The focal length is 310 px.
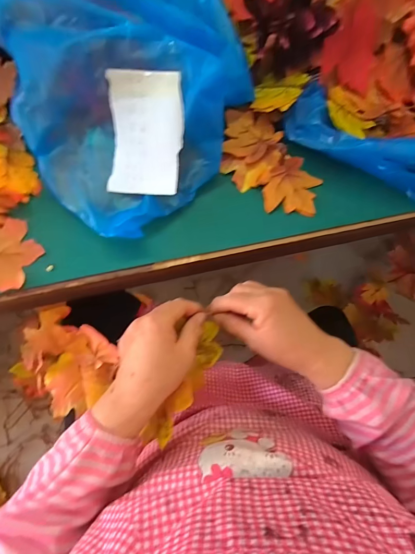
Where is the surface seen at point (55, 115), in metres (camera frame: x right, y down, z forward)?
(-0.180, -0.191, 0.366)

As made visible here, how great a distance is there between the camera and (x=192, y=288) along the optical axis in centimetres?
114.1

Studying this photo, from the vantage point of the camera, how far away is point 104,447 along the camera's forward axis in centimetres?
26.1

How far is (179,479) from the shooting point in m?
0.258

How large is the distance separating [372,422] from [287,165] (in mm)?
324

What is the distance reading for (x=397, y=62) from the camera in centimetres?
45.4

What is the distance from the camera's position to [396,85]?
0.471 meters

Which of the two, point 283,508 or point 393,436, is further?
point 393,436

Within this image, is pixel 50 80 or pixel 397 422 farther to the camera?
pixel 50 80

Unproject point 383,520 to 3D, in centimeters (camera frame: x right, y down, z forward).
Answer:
(10.7, 14.8, 18.8)

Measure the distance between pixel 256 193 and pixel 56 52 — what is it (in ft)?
0.928

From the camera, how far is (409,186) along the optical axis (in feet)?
1.425

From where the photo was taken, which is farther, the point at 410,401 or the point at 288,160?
the point at 288,160

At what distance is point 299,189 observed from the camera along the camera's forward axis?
1.419 ft

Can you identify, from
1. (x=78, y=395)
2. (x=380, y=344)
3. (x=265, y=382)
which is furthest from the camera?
(x=380, y=344)

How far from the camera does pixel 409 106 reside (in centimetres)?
46.9

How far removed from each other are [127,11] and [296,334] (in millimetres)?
408

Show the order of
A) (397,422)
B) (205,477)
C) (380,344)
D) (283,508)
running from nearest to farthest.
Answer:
(283,508)
(205,477)
(397,422)
(380,344)

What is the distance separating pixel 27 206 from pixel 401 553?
47.8 cm

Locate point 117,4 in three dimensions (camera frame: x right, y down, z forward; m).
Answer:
(-0.103, -0.311, 0.353)

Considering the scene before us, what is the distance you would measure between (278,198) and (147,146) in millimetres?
184

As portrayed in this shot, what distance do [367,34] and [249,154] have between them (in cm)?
23.5

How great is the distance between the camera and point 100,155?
1.286 feet
